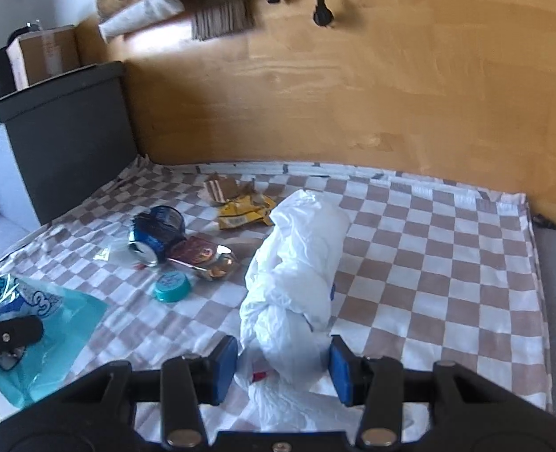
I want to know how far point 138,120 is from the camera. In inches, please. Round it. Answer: 33 inches
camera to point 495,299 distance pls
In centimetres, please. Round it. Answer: 32 centimetres
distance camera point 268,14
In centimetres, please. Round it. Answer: 53 centimetres
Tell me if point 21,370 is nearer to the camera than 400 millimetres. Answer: yes
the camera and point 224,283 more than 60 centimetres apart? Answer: no
